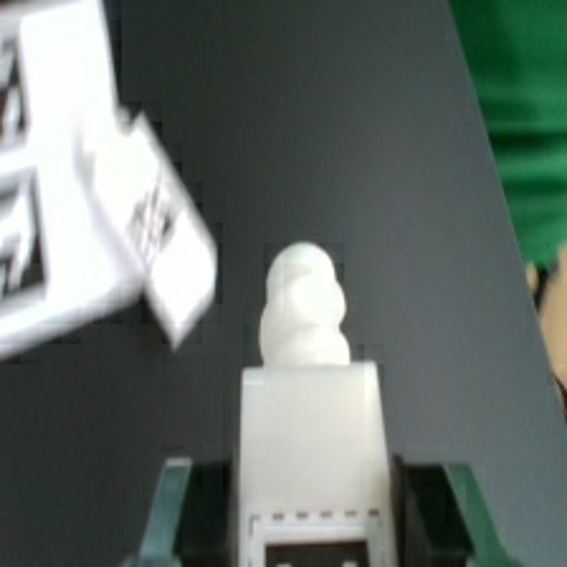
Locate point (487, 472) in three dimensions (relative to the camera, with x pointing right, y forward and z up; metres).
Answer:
(0.116, 0.234, -0.063)

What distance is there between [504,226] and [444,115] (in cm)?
5.9

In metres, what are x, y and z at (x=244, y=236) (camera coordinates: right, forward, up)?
(-0.027, 0.245, 0.015)

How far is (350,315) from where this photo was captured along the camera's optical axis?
0.799 ft

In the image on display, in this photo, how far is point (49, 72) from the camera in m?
0.25

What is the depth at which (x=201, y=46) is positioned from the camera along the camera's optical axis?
27.0 cm

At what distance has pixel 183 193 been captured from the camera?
246 mm

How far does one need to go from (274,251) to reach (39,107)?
153 mm

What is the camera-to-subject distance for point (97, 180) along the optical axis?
0.24m

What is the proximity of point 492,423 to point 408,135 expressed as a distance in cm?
11.7

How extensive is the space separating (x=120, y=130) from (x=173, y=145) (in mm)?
32

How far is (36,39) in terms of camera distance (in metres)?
0.26

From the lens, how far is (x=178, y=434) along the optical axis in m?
0.22

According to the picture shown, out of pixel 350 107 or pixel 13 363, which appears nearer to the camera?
pixel 13 363

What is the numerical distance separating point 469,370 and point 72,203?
245 millimetres

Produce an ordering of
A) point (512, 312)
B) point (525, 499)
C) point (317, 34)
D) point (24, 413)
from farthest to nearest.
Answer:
point (317, 34) → point (512, 312) → point (525, 499) → point (24, 413)

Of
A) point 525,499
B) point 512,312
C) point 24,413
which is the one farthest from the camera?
point 512,312

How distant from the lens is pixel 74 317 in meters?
0.22

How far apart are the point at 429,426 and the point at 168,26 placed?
0.22 m

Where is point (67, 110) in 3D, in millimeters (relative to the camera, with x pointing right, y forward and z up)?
(-137, 249, 59)

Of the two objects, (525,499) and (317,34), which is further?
(317,34)

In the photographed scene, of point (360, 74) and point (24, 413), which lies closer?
point (24, 413)

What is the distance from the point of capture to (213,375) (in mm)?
226
